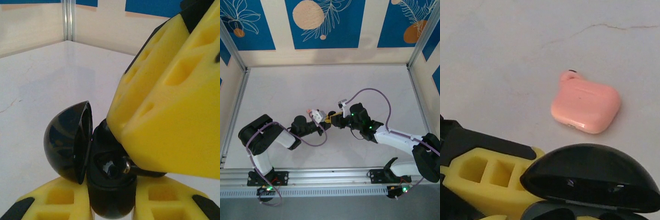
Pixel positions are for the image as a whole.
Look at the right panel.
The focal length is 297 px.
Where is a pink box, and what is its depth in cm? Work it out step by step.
Pixel: (586, 105)
Edge pixels: (576, 128), (593, 82)
Size in pixels = √((593 - 576)² + (128 - 82)²) = 49 px
Actual size ≈ 4.3 cm
Depth = focal length × actual size / size in pixels = 297 × 4.3 / 49 = 26.1 cm
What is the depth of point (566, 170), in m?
0.10
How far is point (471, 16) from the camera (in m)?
0.46
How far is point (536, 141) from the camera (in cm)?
28.2
